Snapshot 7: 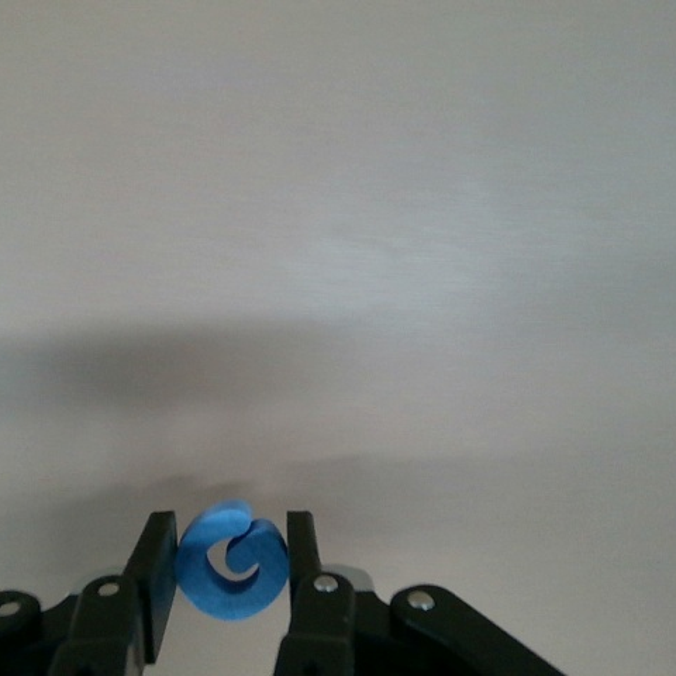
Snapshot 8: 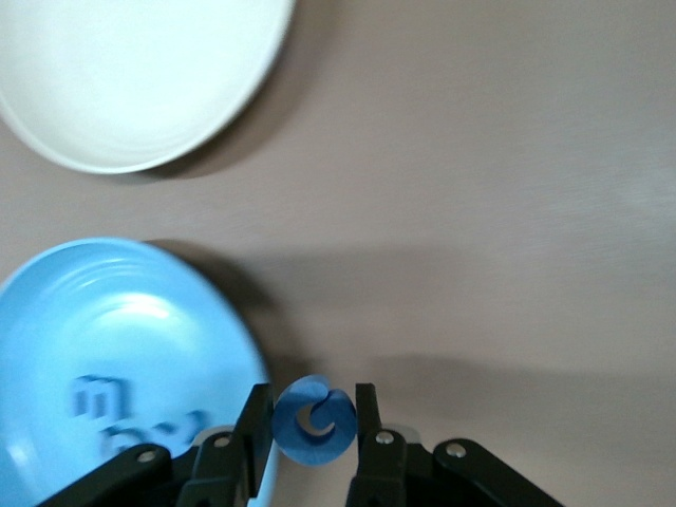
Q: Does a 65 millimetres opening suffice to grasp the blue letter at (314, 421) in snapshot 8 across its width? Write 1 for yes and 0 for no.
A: 1
